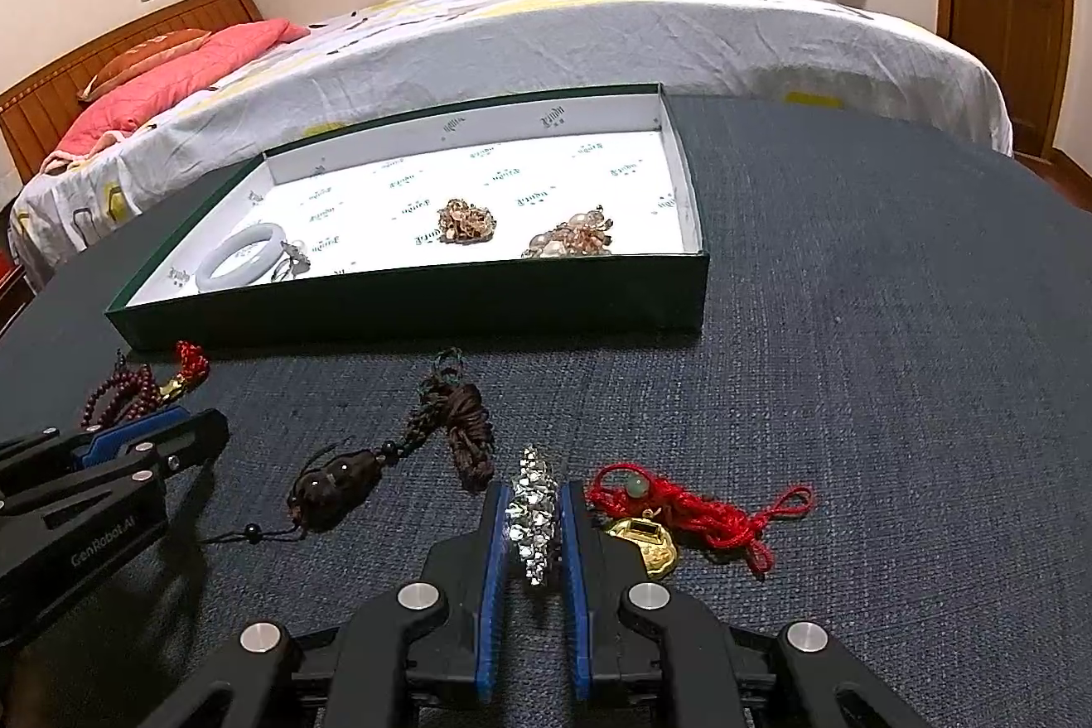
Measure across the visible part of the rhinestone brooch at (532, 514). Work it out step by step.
Actual size ~ 3.7 cm
Edge pixels: (532, 446), (532, 587)
Size in the image = 587 - 446 = 141 px
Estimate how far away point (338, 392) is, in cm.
19.4
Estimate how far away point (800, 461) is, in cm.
14.1
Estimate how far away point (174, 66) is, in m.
0.969
